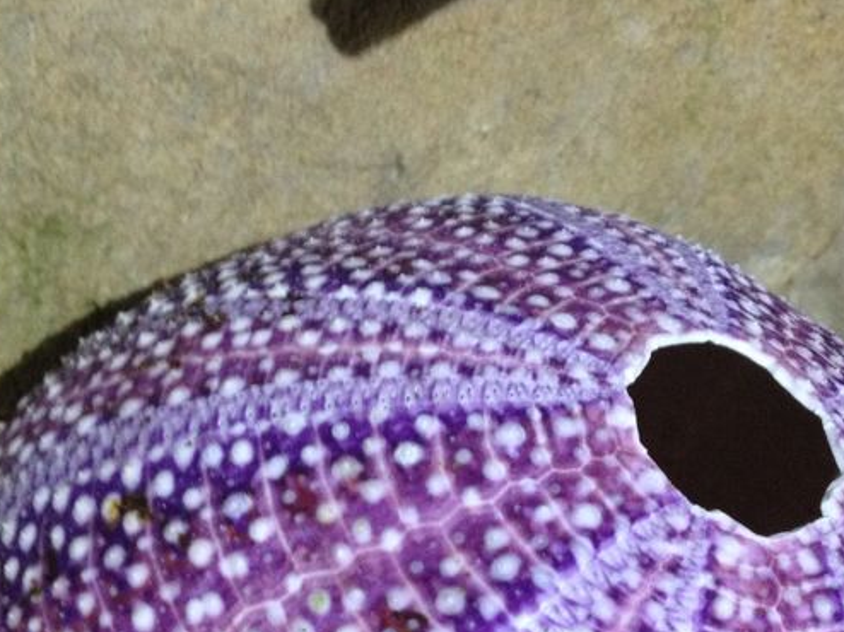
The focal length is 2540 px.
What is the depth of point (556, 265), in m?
0.243
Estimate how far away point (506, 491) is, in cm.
22.5
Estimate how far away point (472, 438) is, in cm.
22.7
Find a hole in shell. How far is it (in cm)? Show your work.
Pixel: (733, 436)
Edges: (646, 362), (820, 511)
Size in pixels = sqrt((820 - 646)^2 + (511 - 362)^2) = 229 px
True size: about 2.1 cm
Depth = focal length * true size / size in pixels = 2540 * 2.1 / 229 = 23.3 cm
